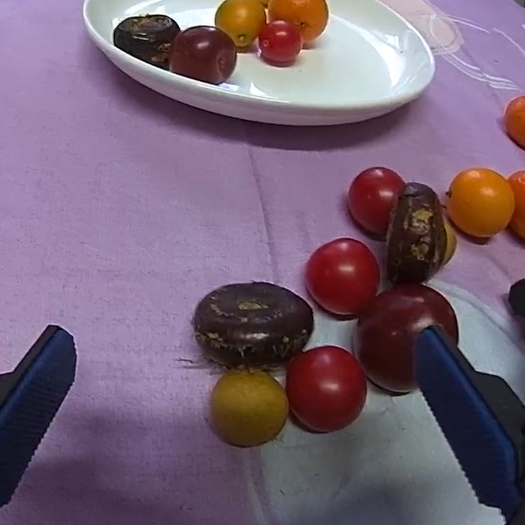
With the white plate located at (369, 64) as the goal, is the required motion of the olive fruit located at (243, 323) to the left or to the right in the image? Right.
In the photo, is the olive fruit located at (243, 323) right or left of the dark red fruit located at (389, 326)? Left.
Answer farther or closer: relative to the camera, which way must the dark red fruit located at (389, 326) move to reach the white plate located at (369, 64)? Farther.
To reach where the olive fruit located at (243, 323) sits, must the white plate located at (369, 64) move closer to the camera or farther from the camera? Closer.
The white plate located at (369, 64) doesn't move. Which direction in the frame, up or down, does the olive fruit located at (243, 323) have to travel to reach it? Up.
With the dark red fruit located at (389, 326) as the fixed target, is the white plate located at (369, 64) moved down or up in the image? Down.
Hey, quick question: would the olive fruit located at (243, 323) be too wide for the gripper if the fingers open to 0.085 m? Return a boolean. False
